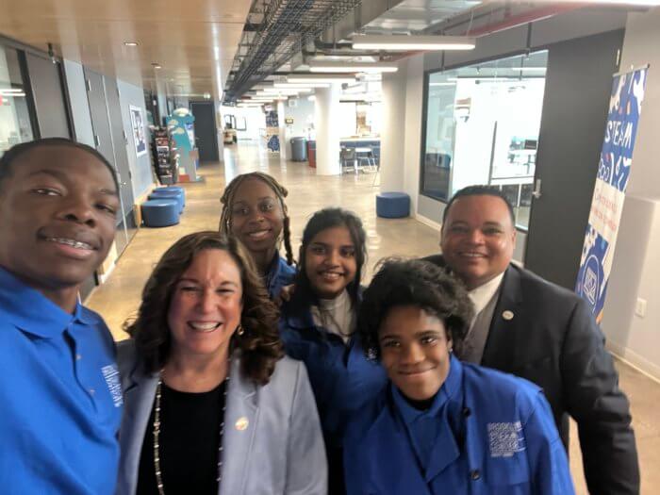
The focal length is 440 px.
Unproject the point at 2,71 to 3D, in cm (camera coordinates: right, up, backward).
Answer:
(-278, 150, -375)

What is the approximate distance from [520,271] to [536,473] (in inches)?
24.6

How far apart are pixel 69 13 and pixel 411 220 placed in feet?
21.5

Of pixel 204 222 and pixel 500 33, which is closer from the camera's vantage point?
pixel 500 33

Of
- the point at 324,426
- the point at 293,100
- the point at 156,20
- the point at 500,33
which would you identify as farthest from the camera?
the point at 293,100

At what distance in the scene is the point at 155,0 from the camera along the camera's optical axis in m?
2.43

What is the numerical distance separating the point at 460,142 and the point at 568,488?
6.83 metres

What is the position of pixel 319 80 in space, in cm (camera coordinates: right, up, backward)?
(-20, 313, -828)

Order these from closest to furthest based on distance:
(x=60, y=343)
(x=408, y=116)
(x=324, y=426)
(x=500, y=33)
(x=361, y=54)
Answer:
(x=60, y=343)
(x=324, y=426)
(x=500, y=33)
(x=361, y=54)
(x=408, y=116)

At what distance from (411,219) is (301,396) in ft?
24.5

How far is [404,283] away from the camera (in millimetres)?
1181

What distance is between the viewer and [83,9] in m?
2.68

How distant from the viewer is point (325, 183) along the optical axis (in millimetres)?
13039

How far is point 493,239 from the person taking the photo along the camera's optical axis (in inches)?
55.4

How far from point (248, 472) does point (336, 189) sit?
10955 millimetres

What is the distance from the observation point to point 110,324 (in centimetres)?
435

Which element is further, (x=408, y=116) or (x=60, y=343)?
(x=408, y=116)

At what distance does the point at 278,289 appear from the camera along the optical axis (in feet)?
6.15

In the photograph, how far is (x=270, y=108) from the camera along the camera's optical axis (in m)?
28.1

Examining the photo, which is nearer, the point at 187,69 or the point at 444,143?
the point at 187,69

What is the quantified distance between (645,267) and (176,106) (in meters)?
20.1

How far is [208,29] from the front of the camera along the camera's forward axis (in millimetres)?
3297

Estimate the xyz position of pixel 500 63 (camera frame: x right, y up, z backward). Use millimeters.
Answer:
(2312, 2498, -6004)
